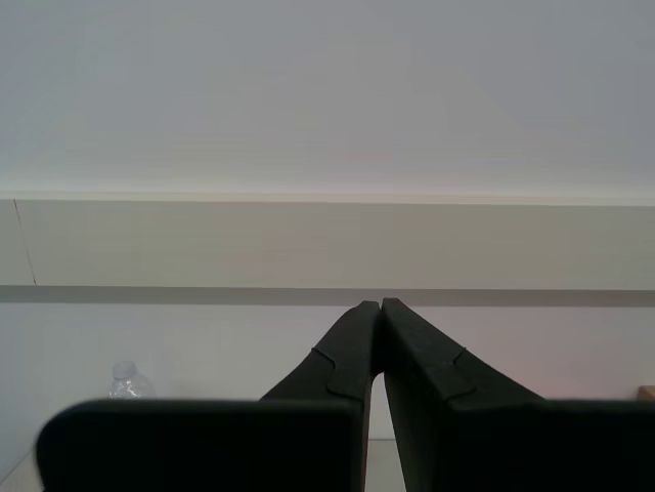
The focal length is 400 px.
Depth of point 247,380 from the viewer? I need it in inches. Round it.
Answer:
roughly 17 inches
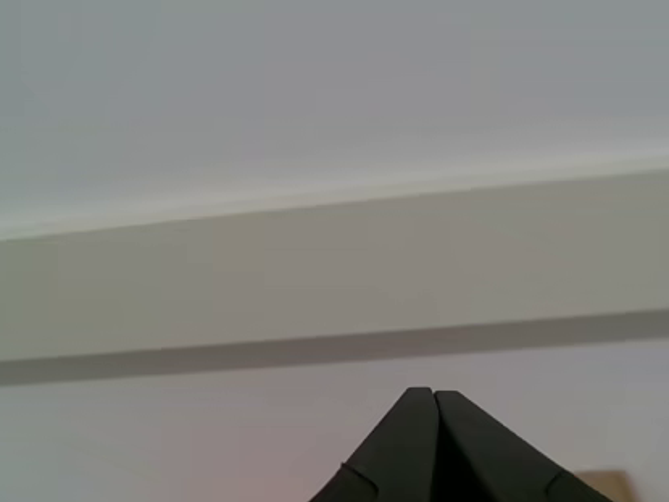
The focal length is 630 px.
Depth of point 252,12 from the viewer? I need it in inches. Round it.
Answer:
roughly 16 inches
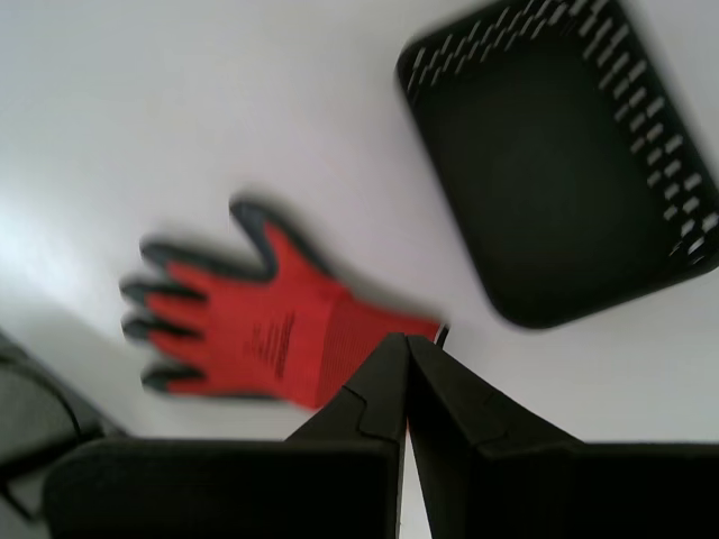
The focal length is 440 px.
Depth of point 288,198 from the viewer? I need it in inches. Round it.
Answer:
roughly 13 inches
